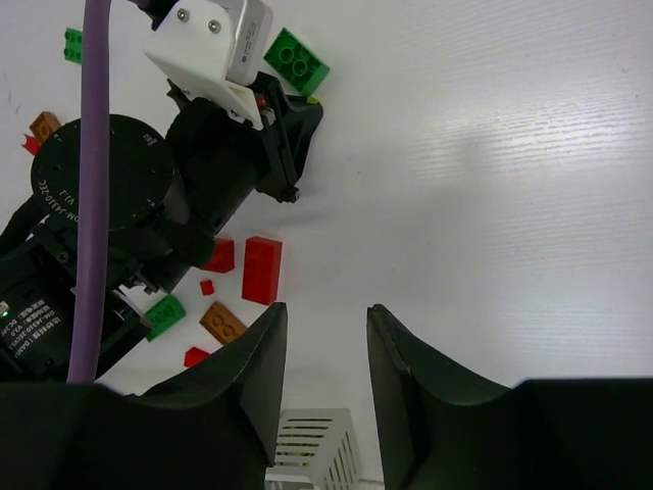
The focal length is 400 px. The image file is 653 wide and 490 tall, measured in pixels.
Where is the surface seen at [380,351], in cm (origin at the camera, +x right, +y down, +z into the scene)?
(1.3, 2.8, 11.1)

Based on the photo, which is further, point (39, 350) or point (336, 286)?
point (336, 286)

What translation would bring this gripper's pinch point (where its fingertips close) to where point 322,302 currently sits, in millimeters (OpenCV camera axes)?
(-8, 31, 254)

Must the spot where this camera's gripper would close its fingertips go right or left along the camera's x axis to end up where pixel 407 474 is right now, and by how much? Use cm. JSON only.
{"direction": "right", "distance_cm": 1.7}

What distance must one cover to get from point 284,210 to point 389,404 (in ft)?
1.024

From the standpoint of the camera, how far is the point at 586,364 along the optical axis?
1.107 feet

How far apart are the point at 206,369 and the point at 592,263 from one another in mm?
332

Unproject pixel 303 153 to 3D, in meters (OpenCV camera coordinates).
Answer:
(-0.026, -0.083, 0.345)

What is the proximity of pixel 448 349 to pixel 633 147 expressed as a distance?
0.219 m

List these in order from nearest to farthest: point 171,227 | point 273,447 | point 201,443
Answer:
point 201,443 < point 273,447 < point 171,227

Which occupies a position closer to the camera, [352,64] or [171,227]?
[171,227]

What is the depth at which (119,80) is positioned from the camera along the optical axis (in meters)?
0.420

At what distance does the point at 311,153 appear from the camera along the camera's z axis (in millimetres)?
372

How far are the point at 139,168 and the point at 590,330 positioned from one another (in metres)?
0.352

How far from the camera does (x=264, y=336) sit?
0.345 feet

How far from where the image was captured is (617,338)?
1.067 feet

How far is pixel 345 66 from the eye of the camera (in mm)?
345

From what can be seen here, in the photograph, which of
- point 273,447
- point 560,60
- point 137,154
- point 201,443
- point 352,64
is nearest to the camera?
point 201,443

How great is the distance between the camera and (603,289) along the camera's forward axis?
32.1 centimetres

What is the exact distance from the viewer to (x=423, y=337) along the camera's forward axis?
0.378 m

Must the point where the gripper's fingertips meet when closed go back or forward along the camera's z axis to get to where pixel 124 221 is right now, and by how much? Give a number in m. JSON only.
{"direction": "forward", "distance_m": 0.024}

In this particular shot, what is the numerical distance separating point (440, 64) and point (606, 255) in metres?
0.202

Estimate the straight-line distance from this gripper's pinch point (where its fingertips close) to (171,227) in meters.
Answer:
0.100

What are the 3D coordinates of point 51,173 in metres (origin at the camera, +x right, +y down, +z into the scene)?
(-0.120, -0.033, 0.169)

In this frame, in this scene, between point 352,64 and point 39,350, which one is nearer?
point 39,350

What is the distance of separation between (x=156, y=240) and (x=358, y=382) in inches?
10.97

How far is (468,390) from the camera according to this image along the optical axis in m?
0.068
